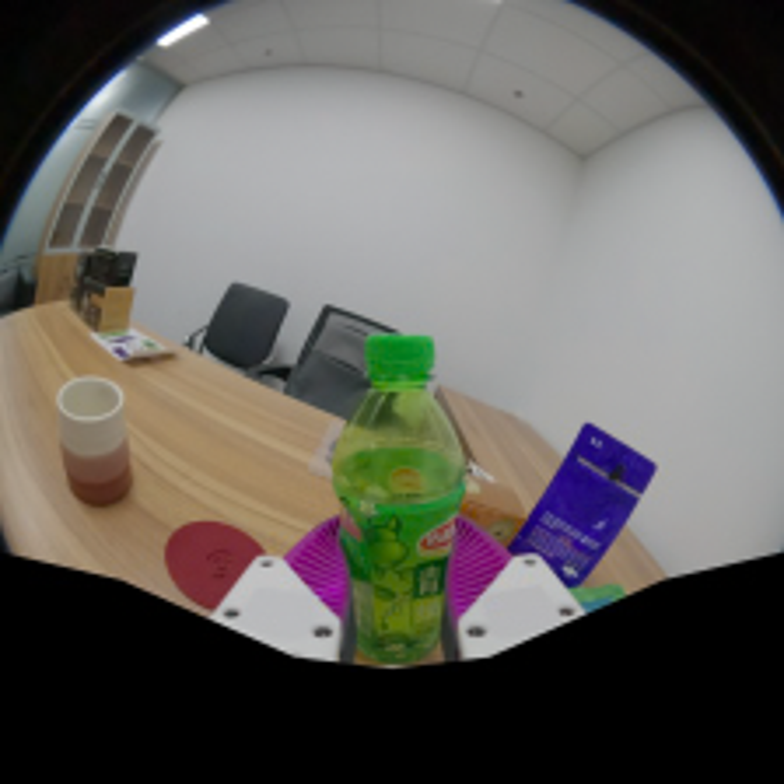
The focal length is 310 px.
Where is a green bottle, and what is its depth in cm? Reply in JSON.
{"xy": [397, 491], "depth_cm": 9.2}
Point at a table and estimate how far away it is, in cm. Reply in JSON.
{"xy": [218, 449], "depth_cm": 30.6}
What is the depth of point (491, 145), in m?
1.274
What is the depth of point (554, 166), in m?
1.285
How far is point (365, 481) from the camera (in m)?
0.094
